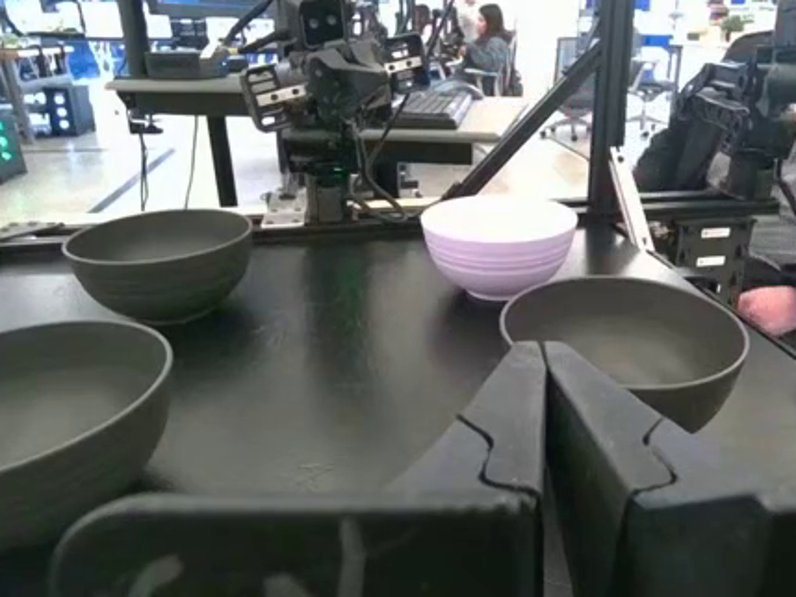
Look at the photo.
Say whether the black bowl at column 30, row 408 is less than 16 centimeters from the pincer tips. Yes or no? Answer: no
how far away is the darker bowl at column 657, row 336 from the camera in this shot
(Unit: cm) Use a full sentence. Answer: Measured from the camera, the darker bowl at column 657, row 336 is 40 centimeters away.
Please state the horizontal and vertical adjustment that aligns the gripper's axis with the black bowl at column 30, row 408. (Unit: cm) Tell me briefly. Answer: Shift 28 centimeters left and 14 centimeters down.
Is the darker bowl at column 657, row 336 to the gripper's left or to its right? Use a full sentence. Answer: The darker bowl at column 657, row 336 is positioned to the gripper's right.
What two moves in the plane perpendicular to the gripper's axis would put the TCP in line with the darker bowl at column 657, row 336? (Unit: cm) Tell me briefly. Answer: Move the gripper 10 centimeters right and 12 centimeters down.
